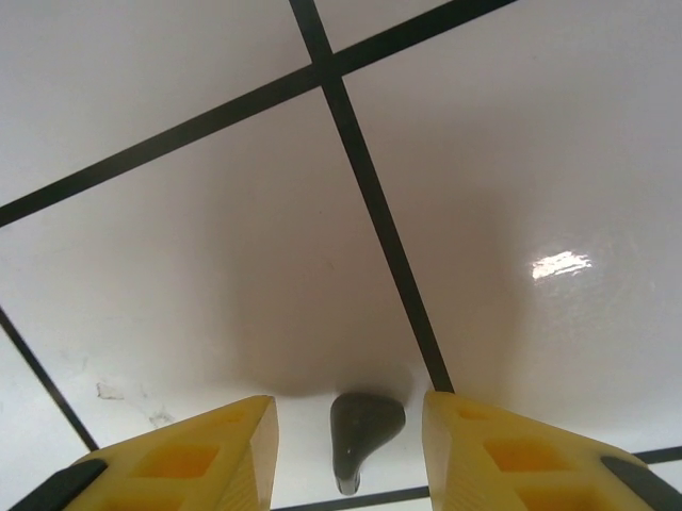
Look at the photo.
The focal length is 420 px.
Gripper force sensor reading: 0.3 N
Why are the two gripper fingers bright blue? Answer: They are yellow, not blue.
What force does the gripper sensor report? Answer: 0.3 N.
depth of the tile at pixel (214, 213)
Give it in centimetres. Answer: 8.7
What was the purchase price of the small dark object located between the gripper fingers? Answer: The photo cannot show its price.
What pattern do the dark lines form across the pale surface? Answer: A grid pattern.
